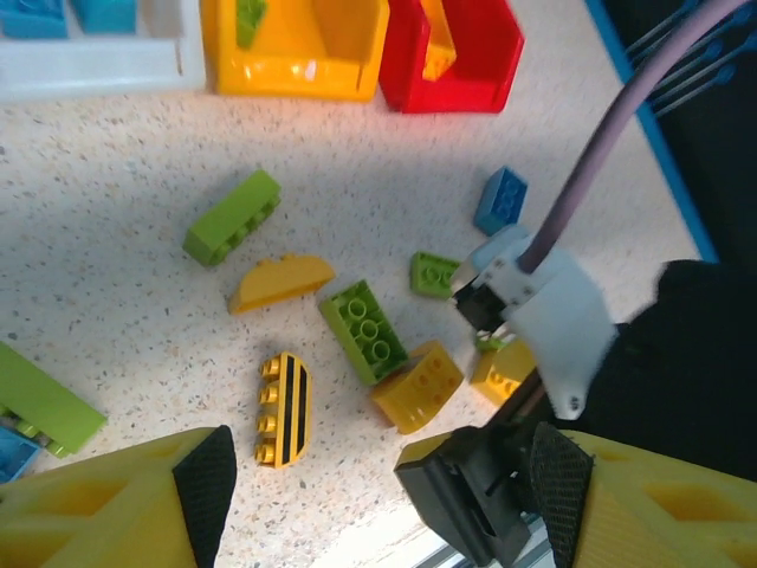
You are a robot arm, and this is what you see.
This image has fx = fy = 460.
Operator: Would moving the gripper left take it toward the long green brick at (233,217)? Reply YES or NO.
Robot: YES.
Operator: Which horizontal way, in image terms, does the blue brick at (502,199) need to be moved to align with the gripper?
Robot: left
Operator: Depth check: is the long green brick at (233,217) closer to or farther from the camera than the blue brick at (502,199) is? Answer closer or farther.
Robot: closer
